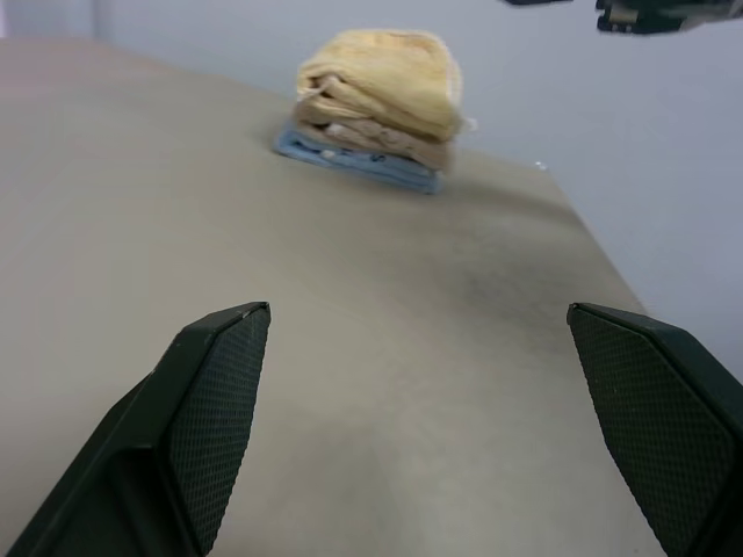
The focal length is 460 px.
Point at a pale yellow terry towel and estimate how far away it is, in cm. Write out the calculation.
Location: (396, 78)
Edge pixels: (310, 59), (459, 92)
Apparent size = √((459 − 310)² + (92 − 59)²) = 153 px
True size ≈ 13.8 cm
Depth = focal length × true size ÷ apparent size = 460 × 13.8 ÷ 153 = 41.5 cm
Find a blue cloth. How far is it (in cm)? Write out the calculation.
Location: (403, 173)
Edge pixels: (278, 136), (440, 186)
Apparent size = √((440 − 278)² + (186 − 136)²) = 170 px
True size ≈ 16.0 cm
Depth = focal length × true size ÷ apparent size = 460 × 16.0 ÷ 170 = 43.3 cm
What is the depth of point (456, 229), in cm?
38.2
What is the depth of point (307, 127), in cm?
41.3
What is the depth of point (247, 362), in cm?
8.9
